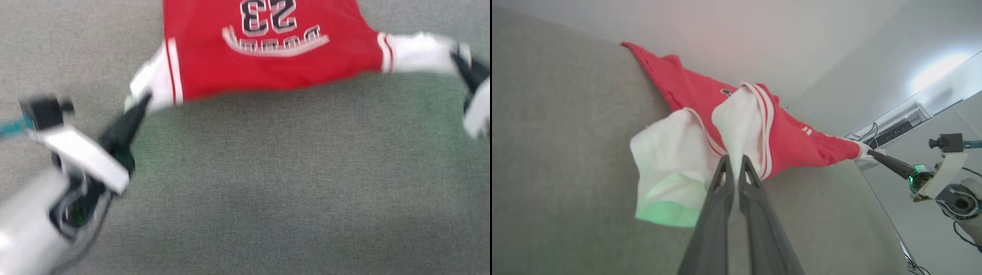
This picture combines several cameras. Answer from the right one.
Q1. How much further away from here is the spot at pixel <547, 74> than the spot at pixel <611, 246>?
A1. 5.1 cm

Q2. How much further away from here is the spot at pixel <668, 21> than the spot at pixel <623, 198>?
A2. 17.8 cm

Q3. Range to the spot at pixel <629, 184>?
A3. 16.0 cm

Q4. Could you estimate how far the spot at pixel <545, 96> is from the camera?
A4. 16.5 cm

